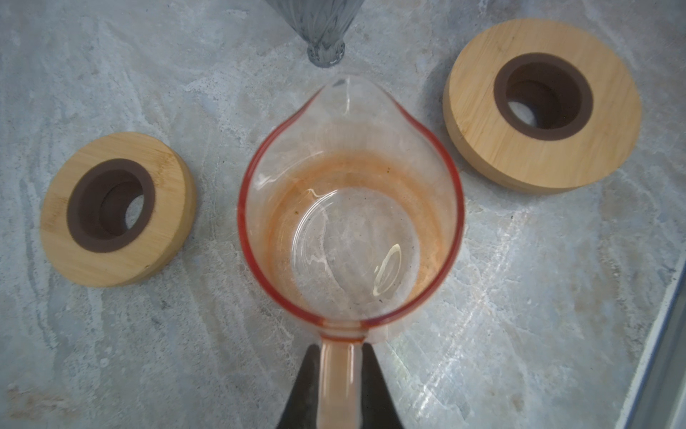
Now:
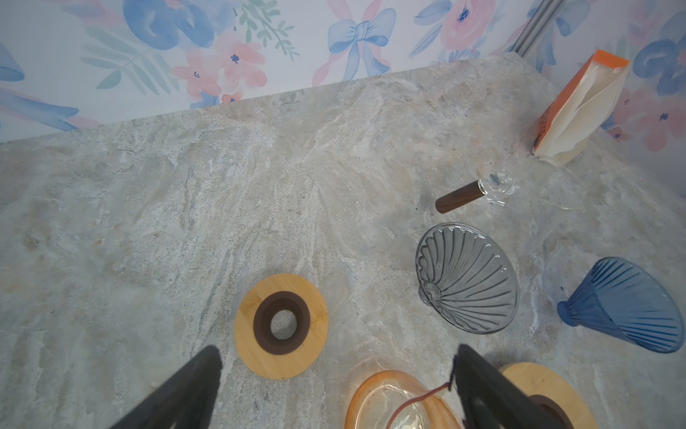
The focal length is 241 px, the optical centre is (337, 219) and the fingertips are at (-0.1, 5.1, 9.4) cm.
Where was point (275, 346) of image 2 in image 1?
[117, 238]
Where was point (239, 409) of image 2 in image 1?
[137, 339]
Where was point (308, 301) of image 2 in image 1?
[135, 156]
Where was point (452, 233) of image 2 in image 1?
out of view
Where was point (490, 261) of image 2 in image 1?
out of view
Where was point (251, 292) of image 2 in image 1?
[48, 198]
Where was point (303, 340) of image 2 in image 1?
[154, 206]
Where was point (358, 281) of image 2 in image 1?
[221, 100]
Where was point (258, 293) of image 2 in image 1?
[58, 193]
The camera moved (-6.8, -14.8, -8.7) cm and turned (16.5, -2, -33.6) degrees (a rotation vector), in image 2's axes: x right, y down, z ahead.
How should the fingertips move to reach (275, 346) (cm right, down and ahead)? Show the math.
Same point in image 1: (117, 238)
Lens distortion: small
Corrected for the turn = (117, 238) rotated by (-16.5, 2, 33.6) degrees = (140, 184)
Disparity in y = 184 - 346 = -162 px
Pixels from centre = 184 - 219 = -35 px
Depth = (focal length * move down - pixels from centre * move ahead) / disparity = (241 * (-14.8) - (-35) * (-8.7)) / (-162) = (-3566.8 - 304.5) / (-162) = -3871.3 / (-162) = 23.9 cm
Right of the camera: about -6.2 cm
Down from the camera: about 11.8 cm
From the fingertips = (right, down, depth) - fingertips = (-6.2, 11.8, 23.9) - (-0.1, 5.1, 9.4) = (-6.1, 6.7, 14.5) cm
Between the fingers? no
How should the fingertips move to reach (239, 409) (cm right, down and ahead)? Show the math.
Same point in image 1: (137, 339)
Lens distortion: small
Corrected for the turn = (137, 339) rotated by (-16.5, 2, 33.6) degrees = (73, 277)
Disparity in x = 73 - 239 = -166 px
Pixels from centre = 73 - 337 = -264 px
Depth = (focal length * move right - pixels from centre * move ahead) / disparity = (241 * (-6.8) - (-264) * (-8.7)) / (-166) = (-1638.8 - 2296.8) / (-166) = -3935.6 / (-166) = 23.7 cm
Right of the camera: about -9.7 cm
Down from the camera: about 17.6 cm
From the fingertips = (right, down, depth) - fingertips = (-9.7, 17.6, 23.7) - (-0.1, 5.1, 9.4) = (-9.6, 12.5, 14.3) cm
Between the fingers? no
